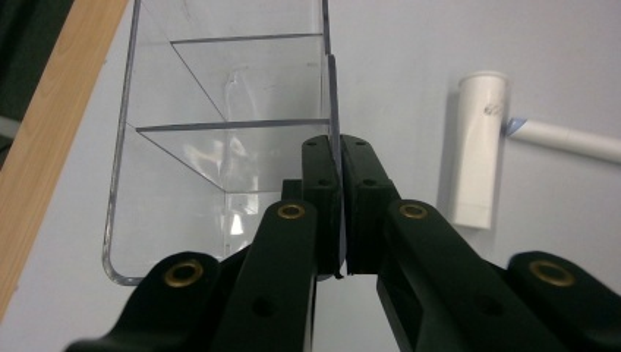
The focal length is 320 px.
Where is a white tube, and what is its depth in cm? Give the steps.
Position in the image: (484, 87)
Edges: (473, 226), (485, 72)
Size in the image = √((485 - 473)² + (226 - 72)²) = 154 px
Physical size ≈ 8.7 cm
Distance from the camera = focal length × physical size / size in the image = 320 × 8.7 / 154 = 18.1 cm
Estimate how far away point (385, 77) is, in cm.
22.0
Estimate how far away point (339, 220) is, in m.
0.084
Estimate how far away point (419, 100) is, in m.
0.211
